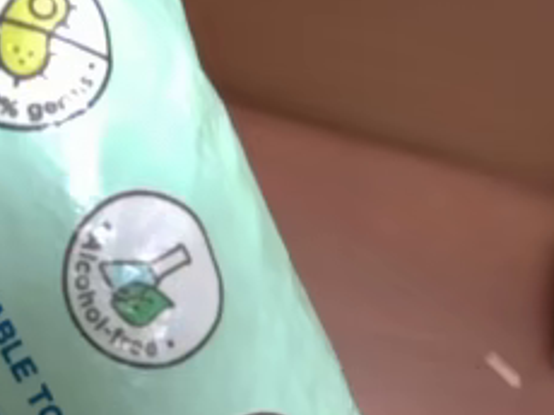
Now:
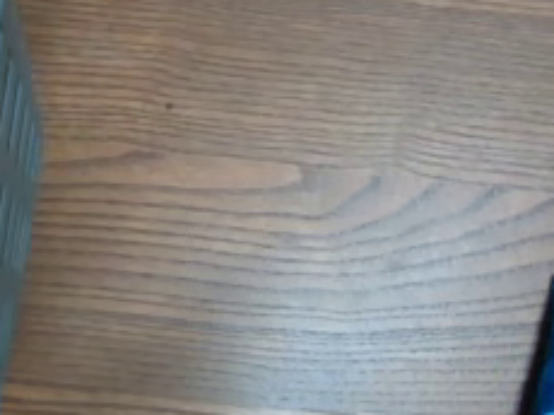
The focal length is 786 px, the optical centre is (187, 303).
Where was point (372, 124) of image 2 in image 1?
hidden
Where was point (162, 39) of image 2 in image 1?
hidden
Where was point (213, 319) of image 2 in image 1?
out of view
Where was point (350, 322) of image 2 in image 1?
out of view
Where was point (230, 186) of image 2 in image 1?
hidden
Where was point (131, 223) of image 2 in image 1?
out of view
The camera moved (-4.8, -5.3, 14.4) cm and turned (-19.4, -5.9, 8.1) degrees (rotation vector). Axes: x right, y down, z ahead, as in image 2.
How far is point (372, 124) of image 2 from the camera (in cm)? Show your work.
In image 1: hidden, so can't triangulate
Depth by eye ≈ 39.6 cm
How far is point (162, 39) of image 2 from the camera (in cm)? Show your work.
In image 1: hidden, so can't triangulate
Depth by eye ≈ 39.6 cm
